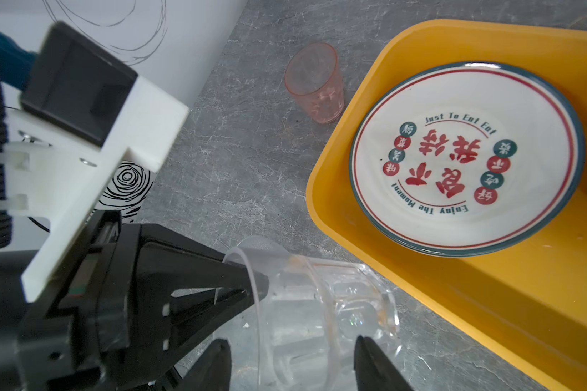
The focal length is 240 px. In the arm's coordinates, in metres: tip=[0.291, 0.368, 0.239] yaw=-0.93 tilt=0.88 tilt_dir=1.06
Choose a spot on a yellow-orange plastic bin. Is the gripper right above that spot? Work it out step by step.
Yellow-orange plastic bin: pixel (545, 299)
Going straight down, the gripper lands at: (370, 312)
Error right in the image ≈ 0.159 m
Error up in the image ≈ 0.015 m
Image right, in the arm's axes = (cos(yaw), sin(yaw)) = (cos(-0.93), sin(-0.93)) = (0.598, -0.802)
Image up, in the arm's axes = (-sin(yaw), cos(yaw)) = (0.802, 0.598)
Move = error right × image right + error up × image up = 0.159 × (0.598, -0.802) + 0.015 × (0.802, 0.598) = (0.107, -0.119) m
Goal = tip + move = (0.291, 0.368) + (0.107, -0.119) = (0.398, 0.249) m
Length of the move = √(0.107² + (-0.119)²) = 0.160 m
Lined up (within 0.02 m)? 0.160 ≥ 0.02, so no
